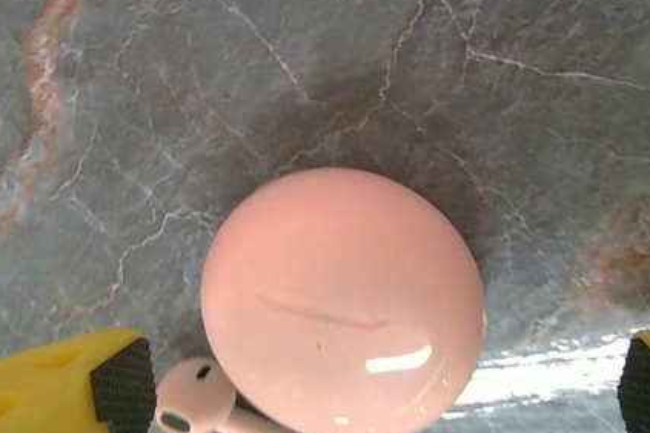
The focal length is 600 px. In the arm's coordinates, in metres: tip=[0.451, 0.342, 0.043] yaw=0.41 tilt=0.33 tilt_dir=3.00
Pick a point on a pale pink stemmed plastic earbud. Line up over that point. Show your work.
Pale pink stemmed plastic earbud: pixel (200, 407)
Going straight down, the gripper lands at: (389, 351)
Error right in the picture ≈ -0.039 m
Error up in the picture ≈ -0.025 m
Picture right, in the arm's axes = (cos(yaw), sin(yaw)) = (cos(0.41), sin(0.41)) = (0.917, 0.399)
Picture up, in the arm's axes = (-sin(yaw), cos(yaw)) = (-0.399, 0.917)
Move = error right × picture right + error up × picture up = -0.039 × (0.917, 0.399) + (-0.025) × (-0.399, 0.917) = (-0.026, -0.038) m
New position = tip + move = (0.451, 0.342) + (-0.026, -0.038) = (0.425, 0.304) m
Distance to move = √((-0.026)² + (-0.038)²) = 0.046 m
Lined up before the move (within 0.02 m)? 0.046 ≥ 0.02, so no
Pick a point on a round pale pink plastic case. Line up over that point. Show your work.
Round pale pink plastic case: pixel (343, 304)
Going straight down, the gripper lands at: (389, 351)
Error right in the picture ≈ -0.007 m
Error up in the picture ≈ 0.007 m
Picture right, in the arm's axes = (cos(yaw), sin(yaw)) = (cos(0.41), sin(0.41)) = (0.917, 0.399)
Picture up, in the arm's axes = (-sin(yaw), cos(yaw)) = (-0.399, 0.917)
Move = error right × picture right + error up × picture up = -0.007 × (0.917, 0.399) + 0.007 × (-0.399, 0.917) = (-0.009, 0.004) m
New position = tip + move = (0.451, 0.342) + (-0.009, 0.004) = (0.442, 0.346) m
Distance to move = √((-0.009)² + 0.004²) = 0.010 m
Lined up before the move (within 0.02 m)? 0.010 < 0.02, so yes
